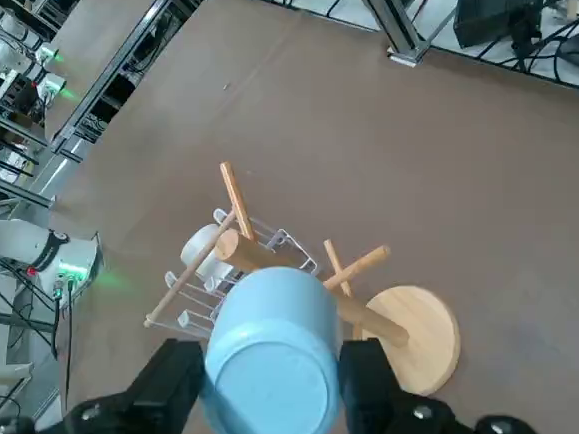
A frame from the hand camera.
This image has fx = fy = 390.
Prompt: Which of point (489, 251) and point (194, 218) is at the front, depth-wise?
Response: The closer one is point (489, 251).

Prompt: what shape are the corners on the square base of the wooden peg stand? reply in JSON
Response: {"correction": "the base of the wooden peg stand is round, not square, so it has no corners"}

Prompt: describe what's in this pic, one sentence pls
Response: A black gripper holds a light blue cup above a table with a wooden peg stand and a white wire rack, with robot arms at the left edge.

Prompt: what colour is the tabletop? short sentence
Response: The tabletop is brown.

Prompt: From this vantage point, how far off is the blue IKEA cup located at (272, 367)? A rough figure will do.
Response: Maybe 13 centimeters.

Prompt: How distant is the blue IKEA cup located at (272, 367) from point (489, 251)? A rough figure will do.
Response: Looks like 46 centimeters.

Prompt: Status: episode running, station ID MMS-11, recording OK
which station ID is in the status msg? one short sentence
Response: The station ID is MMS-11.

